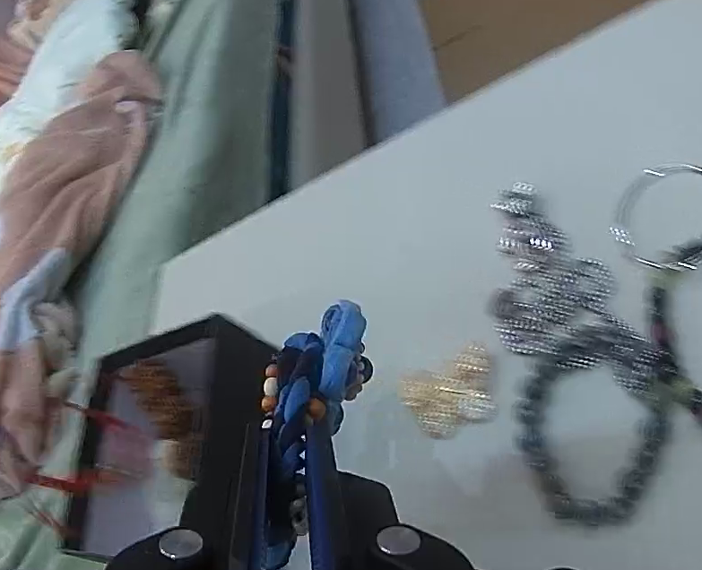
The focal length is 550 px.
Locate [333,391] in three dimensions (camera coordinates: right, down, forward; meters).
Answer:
(-0.004, 0.025, 0.127)

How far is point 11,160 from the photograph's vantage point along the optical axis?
0.865 metres

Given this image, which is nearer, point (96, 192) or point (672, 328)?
point (672, 328)

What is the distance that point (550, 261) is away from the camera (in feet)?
0.724

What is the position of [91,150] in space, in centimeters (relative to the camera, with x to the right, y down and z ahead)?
(-30.0, -16.0, 58.1)

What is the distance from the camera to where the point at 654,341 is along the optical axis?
0.177 metres

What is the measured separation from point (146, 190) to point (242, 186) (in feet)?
0.329

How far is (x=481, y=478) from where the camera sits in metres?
0.196

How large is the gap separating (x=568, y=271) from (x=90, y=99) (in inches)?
24.85

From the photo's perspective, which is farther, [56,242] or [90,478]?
[56,242]

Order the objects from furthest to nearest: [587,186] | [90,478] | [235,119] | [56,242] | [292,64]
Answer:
[292,64] > [235,119] > [56,242] > [90,478] > [587,186]

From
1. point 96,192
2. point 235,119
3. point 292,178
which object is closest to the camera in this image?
point 96,192

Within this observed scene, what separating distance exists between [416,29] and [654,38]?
1073 mm

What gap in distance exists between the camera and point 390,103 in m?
1.118

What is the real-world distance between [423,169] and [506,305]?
0.101m

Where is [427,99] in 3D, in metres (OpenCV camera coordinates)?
(0.157, -0.365, 1.049)

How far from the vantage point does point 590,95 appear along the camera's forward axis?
0.243 meters

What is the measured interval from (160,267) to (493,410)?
0.319 metres

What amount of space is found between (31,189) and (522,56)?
33.60 inches

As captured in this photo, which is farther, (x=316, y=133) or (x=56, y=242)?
(x=316, y=133)

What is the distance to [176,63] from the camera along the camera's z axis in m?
0.674

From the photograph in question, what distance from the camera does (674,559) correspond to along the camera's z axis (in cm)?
13.8

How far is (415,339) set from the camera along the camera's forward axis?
0.246m
